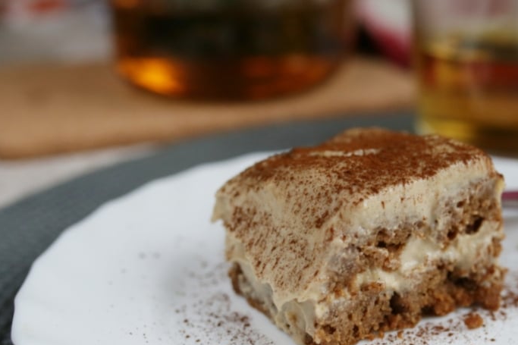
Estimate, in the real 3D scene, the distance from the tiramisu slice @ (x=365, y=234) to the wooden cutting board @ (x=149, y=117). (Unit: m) 0.207
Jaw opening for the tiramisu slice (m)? 0.073
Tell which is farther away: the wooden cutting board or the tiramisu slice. wooden cutting board
